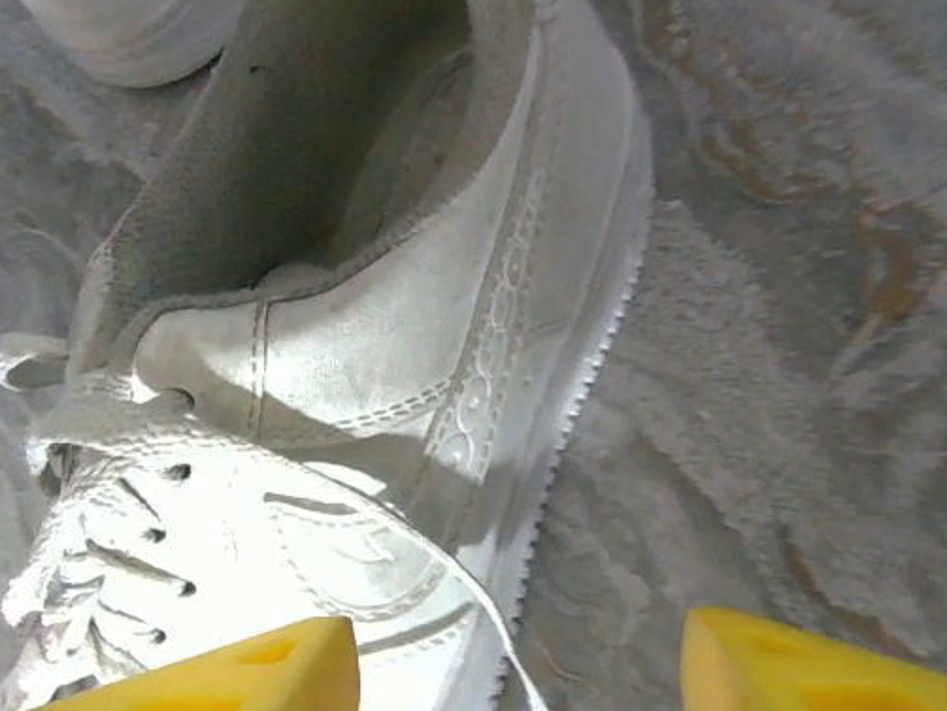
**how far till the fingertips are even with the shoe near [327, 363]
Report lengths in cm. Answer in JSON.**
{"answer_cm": 3.7}

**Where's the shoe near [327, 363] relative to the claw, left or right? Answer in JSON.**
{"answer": "left"}

